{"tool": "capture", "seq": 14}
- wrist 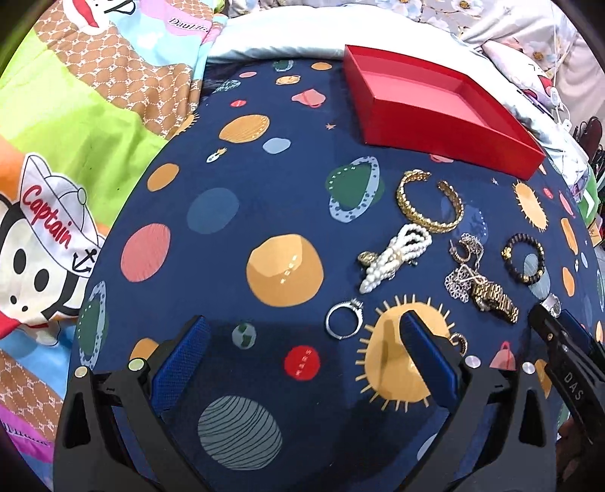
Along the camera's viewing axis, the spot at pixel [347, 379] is 0.109 m out.
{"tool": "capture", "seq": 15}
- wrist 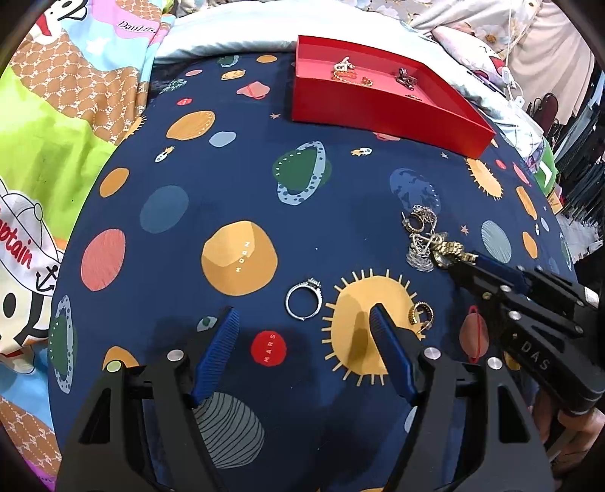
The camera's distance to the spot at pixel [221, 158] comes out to 0.173 m.
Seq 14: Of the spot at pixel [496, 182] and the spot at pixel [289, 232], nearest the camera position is the spot at pixel [289, 232].
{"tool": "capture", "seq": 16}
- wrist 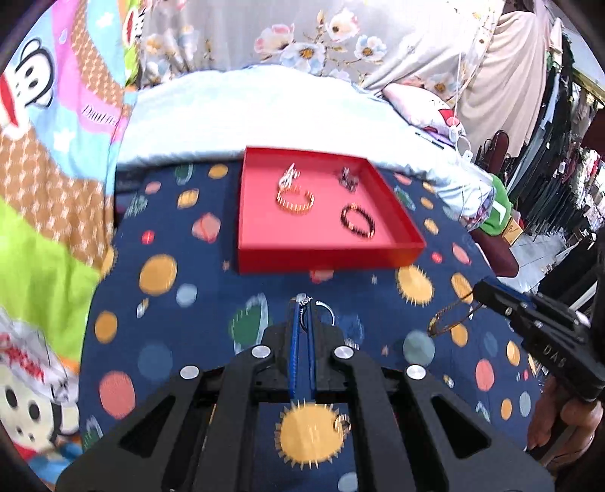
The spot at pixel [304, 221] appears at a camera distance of 0.343 m.
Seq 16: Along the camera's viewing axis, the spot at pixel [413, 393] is 0.051 m out.
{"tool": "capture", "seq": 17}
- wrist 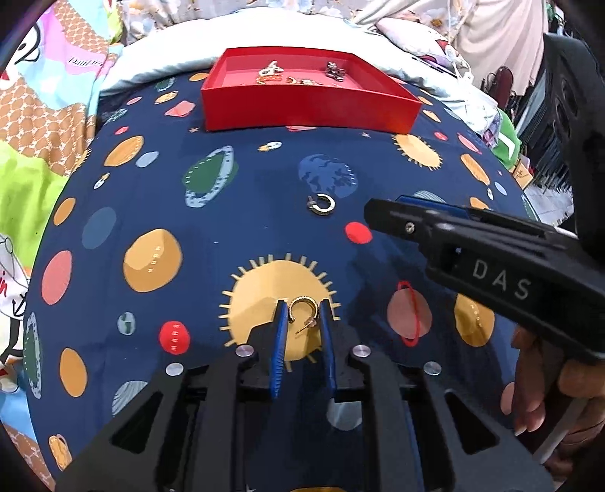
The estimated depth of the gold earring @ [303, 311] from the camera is 0.130 m.
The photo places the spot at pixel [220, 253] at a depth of 0.142 m.
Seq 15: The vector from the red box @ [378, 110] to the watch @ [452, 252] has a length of 0.143 m.
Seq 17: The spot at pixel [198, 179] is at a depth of 0.172 m.
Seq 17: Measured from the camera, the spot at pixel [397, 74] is 0.397 m away.
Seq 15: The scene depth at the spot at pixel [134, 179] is 0.156 m.
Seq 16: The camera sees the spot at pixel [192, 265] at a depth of 0.257 m.
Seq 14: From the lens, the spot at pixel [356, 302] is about 0.128 m away.
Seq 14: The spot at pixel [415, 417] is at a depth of 0.095 m.
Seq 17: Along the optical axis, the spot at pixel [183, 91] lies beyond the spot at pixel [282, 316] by 0.163 m.
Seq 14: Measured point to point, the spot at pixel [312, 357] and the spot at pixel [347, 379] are 0.023 m apart.
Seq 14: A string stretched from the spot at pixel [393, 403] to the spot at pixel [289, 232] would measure 0.124 m.
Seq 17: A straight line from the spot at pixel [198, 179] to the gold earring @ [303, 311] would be 0.133 m long.
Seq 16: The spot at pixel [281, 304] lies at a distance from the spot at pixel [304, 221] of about 0.141 m.
